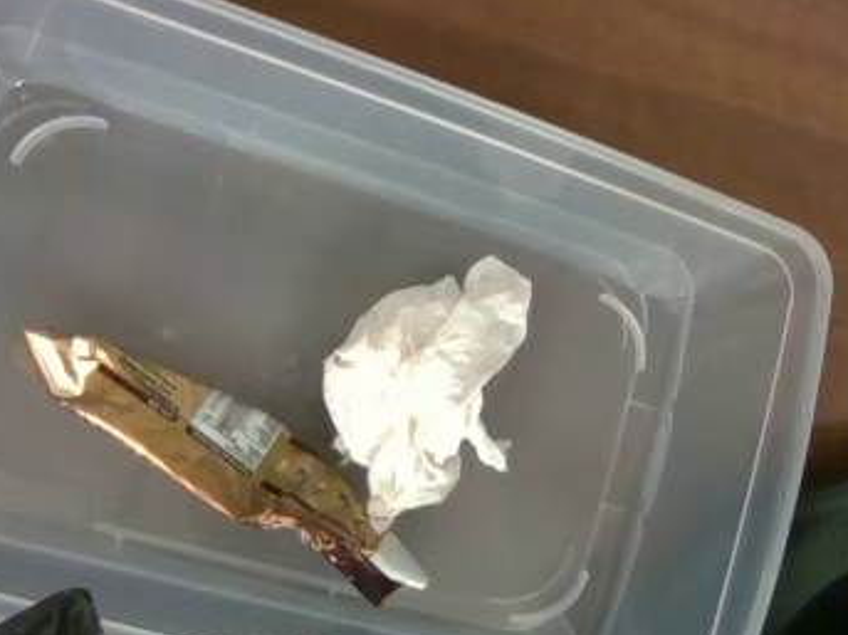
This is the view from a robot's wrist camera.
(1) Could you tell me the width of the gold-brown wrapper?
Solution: Somewhere near 37 millimetres.
